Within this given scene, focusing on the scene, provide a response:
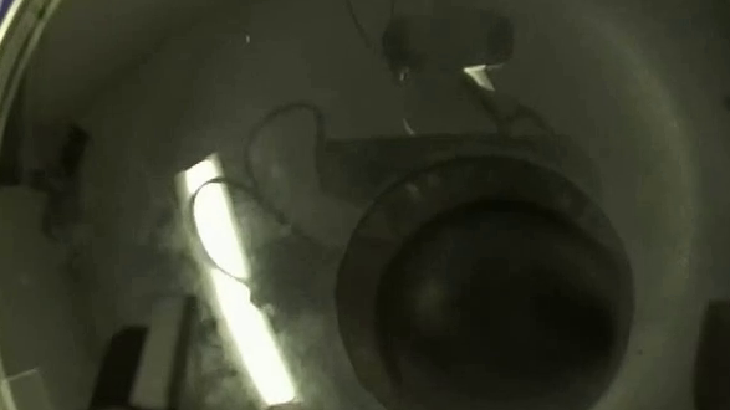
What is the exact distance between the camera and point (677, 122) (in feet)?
1.026

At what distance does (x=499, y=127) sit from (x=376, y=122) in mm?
42

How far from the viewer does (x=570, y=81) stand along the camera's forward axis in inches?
12.43

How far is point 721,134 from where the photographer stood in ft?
1.003

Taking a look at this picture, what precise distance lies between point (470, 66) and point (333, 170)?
58 millimetres

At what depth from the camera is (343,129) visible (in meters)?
0.315

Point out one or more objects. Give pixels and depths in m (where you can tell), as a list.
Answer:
- lid (595, 41): 0.312 m
- black knob (501, 314)

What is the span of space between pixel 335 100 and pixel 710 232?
0.429 ft

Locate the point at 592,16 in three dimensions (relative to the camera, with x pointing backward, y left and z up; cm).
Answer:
(-30.9, -7.3, 6.1)

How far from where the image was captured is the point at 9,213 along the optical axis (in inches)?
9.33

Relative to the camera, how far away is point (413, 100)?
0.315 m

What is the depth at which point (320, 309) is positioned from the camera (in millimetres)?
318

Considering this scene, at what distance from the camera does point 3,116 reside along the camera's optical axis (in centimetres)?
22.6

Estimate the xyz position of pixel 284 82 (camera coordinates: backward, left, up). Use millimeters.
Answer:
(-310, 28, 42)

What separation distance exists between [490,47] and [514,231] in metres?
0.156
